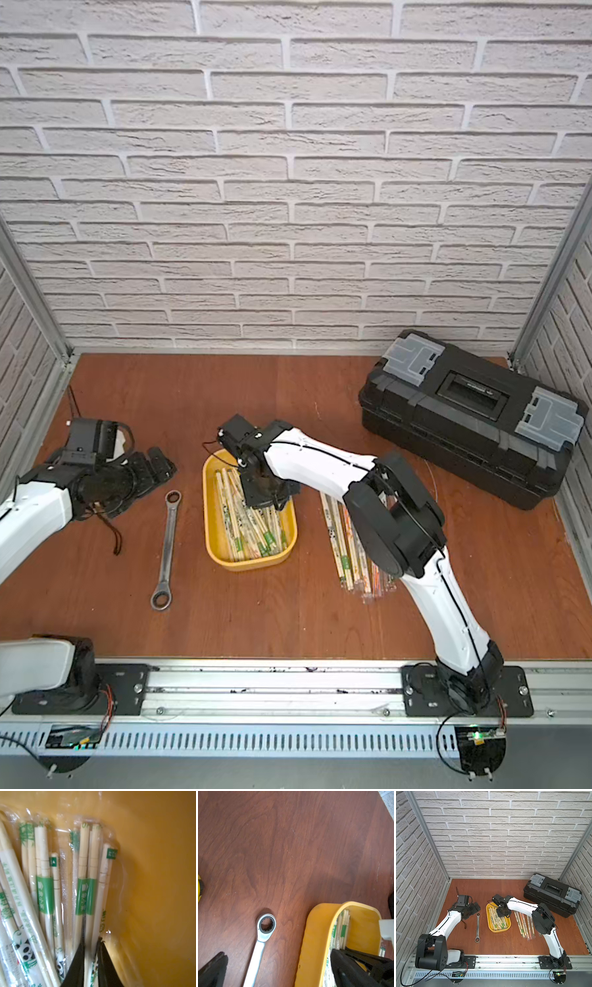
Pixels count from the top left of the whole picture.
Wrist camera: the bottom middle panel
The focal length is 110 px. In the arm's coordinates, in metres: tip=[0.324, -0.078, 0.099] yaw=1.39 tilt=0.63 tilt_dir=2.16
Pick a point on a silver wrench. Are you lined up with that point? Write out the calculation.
Silver wrench: pixel (261, 938)
Where the gripper would land, going straight down: (257, 924)
Gap right in the picture ≈ 0.006 m
Gap up in the picture ≈ -0.021 m
Picture right, in the arm's axes = (cos(yaw), sin(yaw)) = (cos(1.39), sin(1.39)) = (0.180, 0.984)
Picture up, in the arm's axes = (-sin(yaw), cos(yaw)) = (-0.984, 0.180)
Move = gap right * picture right + gap up * picture up = 0.006 * (0.180, 0.984) + (-0.021) * (-0.984, 0.180) = (0.022, 0.002) m
Goal = tip + move = (0.324, -0.078) + (0.022, 0.002) = (0.346, -0.076) m
Length of the move = sqrt(0.022^2 + 0.002^2) = 0.022 m
Lined up (within 0.02 m)? 0.022 >= 0.02, so no
